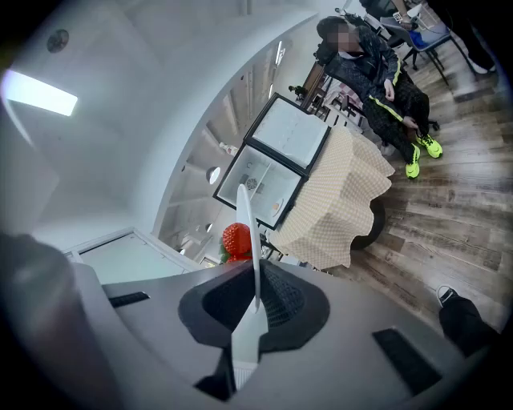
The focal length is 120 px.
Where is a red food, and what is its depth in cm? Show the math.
Position in the image: (236, 235)
Edge pixels: (236, 223), (236, 255)
Apparent size = 255 - 223 = 32 px
Real size ≈ 3.2 cm
Distance = focal length * real size / apparent size = 120 * 3.2 / 32 = 12.0 cm
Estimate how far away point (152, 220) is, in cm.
152.9
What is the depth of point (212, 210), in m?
4.727
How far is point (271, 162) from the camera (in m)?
0.791
